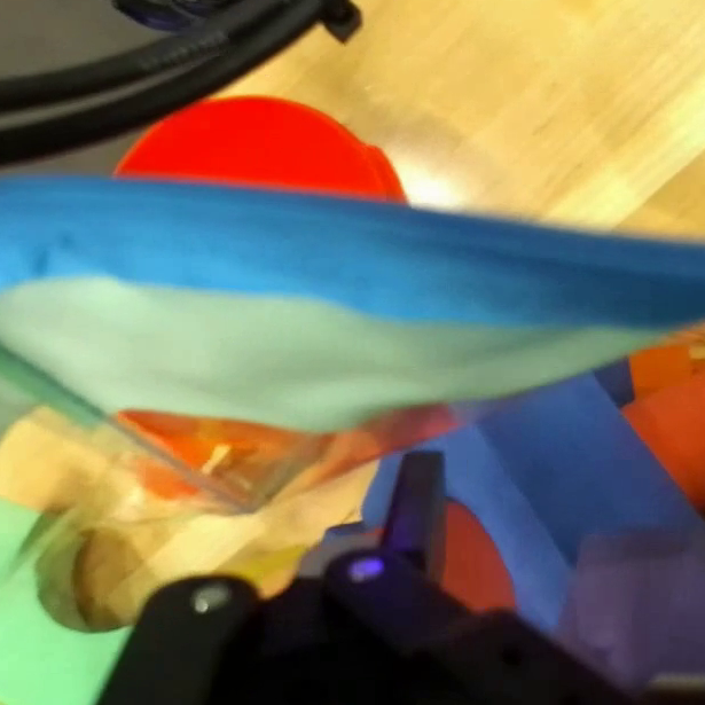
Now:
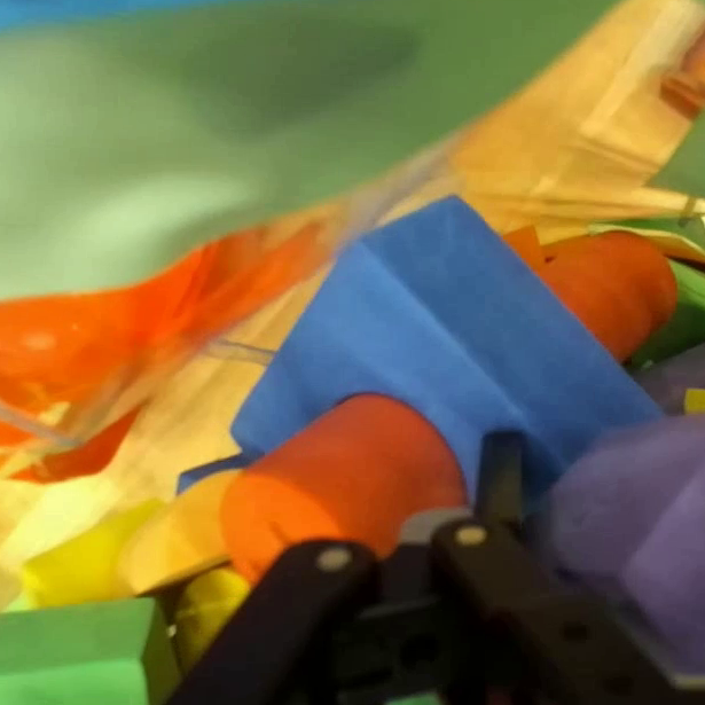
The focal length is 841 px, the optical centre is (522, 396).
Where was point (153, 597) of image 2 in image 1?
hidden
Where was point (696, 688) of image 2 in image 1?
on the gripper
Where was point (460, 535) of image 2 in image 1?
on the gripper
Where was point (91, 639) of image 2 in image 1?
hidden
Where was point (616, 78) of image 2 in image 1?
out of view
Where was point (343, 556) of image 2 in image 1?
on the gripper
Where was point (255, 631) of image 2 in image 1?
on the gripper
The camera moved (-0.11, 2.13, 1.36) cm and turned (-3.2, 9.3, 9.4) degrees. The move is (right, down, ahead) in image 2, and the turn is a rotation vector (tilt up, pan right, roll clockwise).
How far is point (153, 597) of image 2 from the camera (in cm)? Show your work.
Same point in image 1: hidden, so can't triangulate
Depth by eye ≈ 18.8 cm
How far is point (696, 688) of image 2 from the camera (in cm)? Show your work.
Same point in image 1: it moves with the camera, so can't triangulate
Depth by eye ≈ 9.6 cm
